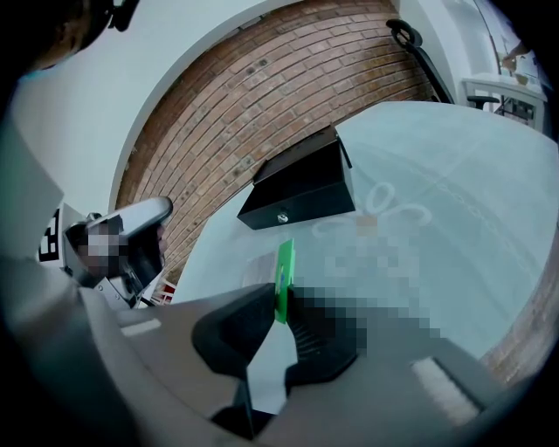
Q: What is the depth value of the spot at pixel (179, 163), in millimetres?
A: 605 millimetres, roughly.
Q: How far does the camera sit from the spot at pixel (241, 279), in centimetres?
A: It's about 23 centimetres away.
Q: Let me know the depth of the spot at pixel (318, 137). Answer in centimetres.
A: Roughly 30 centimetres.
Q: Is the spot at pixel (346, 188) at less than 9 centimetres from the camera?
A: no
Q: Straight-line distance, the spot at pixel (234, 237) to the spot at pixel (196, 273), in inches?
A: Estimated: 7 inches.
